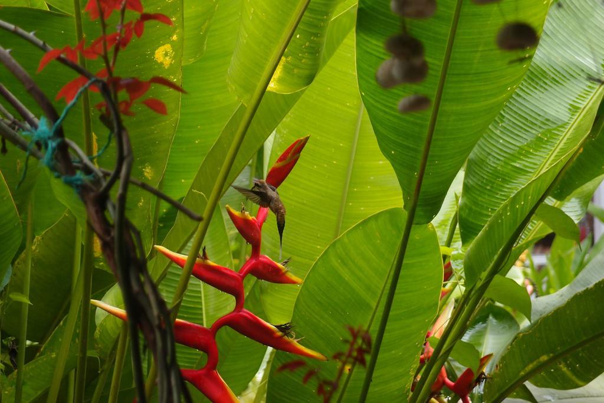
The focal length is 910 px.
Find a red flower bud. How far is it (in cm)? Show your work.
Pixel: (180, 332)
Endpoints: (91, 300), (217, 348)
Size in the image = √((217 - 91)² + (348 - 300)²) = 135 px
Actual size ≈ 18.3 cm
Distance from the camera = focal length × actual size / size in the image = 910 × 18.3 / 135 = 123.4 cm
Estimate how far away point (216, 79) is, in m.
1.635
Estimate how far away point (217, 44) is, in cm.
165.6
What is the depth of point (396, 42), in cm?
132.2
